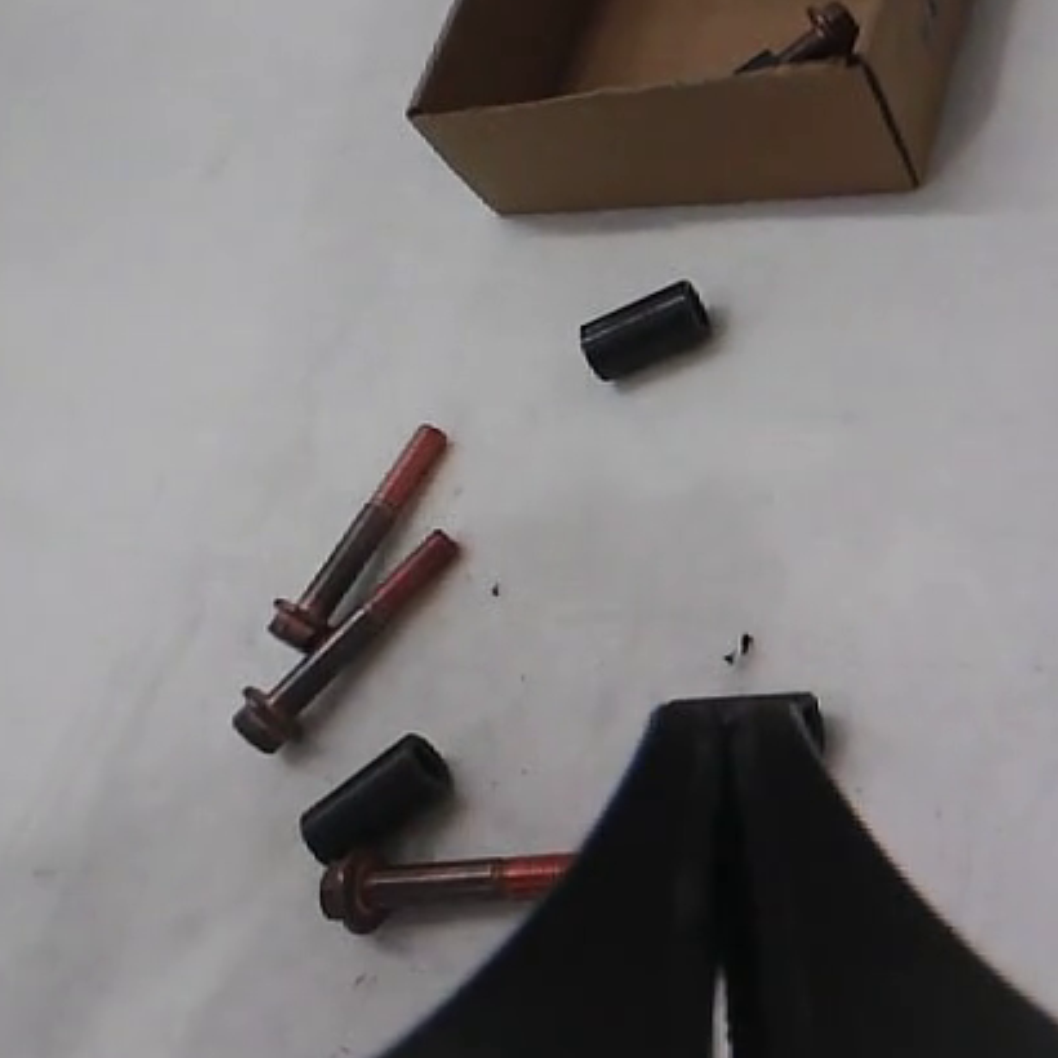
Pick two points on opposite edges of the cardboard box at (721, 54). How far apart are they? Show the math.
Physical span ≈ 15.2 cm
Edges: (432, 54), (958, 54)
Span in pixels = 958 − 432 = 526 px
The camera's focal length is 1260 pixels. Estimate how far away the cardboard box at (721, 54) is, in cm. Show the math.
Distance from the camera = focal length × physical span ÷ span in pixels = 1260 × 15.2 ÷ 526 = 36.4 cm
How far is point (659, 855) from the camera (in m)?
0.09
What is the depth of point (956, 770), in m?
0.26
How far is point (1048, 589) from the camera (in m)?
0.27
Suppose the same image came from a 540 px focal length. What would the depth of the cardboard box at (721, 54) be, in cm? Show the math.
Distance from the camera = focal length × physical span ÷ span in pixels = 540 × 15.2 ÷ 526 = 15.6 cm
